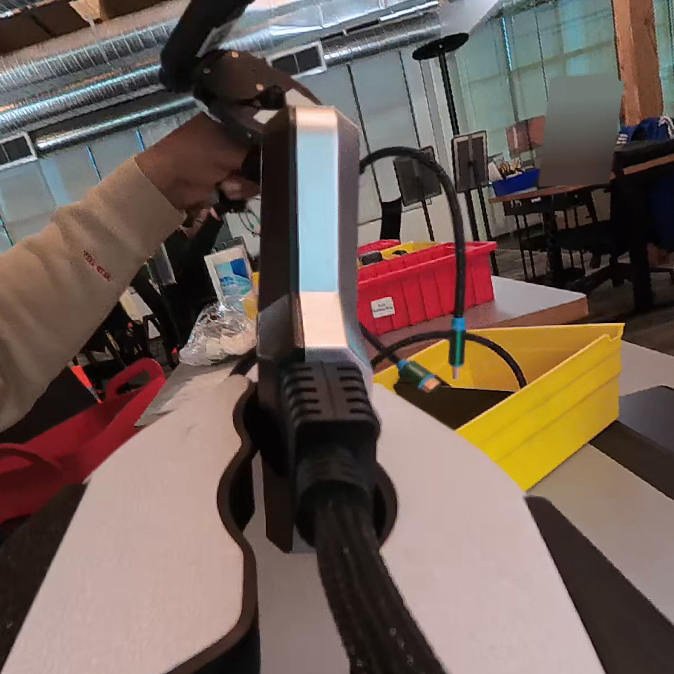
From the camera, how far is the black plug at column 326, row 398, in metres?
0.099 metres.
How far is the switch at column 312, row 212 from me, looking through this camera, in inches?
4.6 inches.
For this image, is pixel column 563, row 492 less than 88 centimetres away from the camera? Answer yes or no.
Yes.
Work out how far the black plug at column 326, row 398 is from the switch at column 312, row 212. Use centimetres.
3.7 centimetres.
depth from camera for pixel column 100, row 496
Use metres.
0.087 metres.
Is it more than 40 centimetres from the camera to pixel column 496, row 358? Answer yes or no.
Yes.
